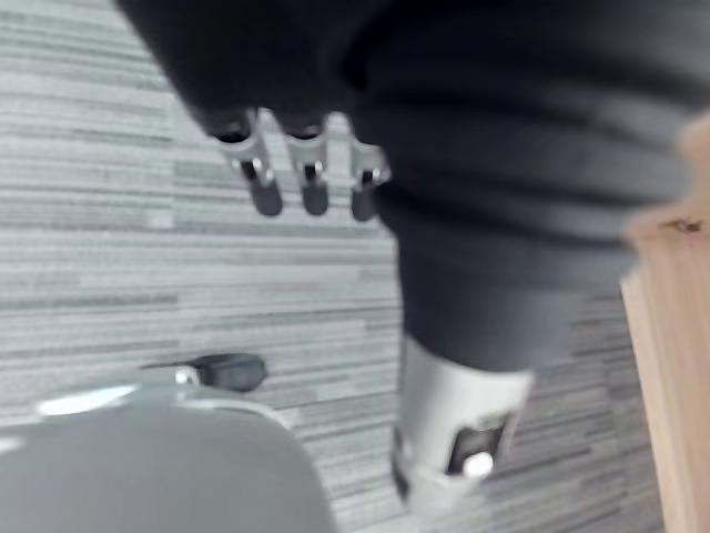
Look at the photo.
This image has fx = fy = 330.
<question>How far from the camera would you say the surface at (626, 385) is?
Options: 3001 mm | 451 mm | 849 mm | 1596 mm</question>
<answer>849 mm</answer>
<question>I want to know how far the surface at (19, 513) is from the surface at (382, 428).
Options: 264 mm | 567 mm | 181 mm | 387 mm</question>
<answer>567 mm</answer>
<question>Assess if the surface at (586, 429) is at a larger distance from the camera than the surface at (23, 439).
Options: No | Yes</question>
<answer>Yes</answer>
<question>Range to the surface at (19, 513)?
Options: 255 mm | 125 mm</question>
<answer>125 mm</answer>
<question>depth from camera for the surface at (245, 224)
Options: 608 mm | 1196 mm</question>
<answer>608 mm</answer>
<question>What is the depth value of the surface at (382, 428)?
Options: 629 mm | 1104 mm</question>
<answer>629 mm</answer>
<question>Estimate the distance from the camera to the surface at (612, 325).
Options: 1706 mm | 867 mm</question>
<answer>867 mm</answer>
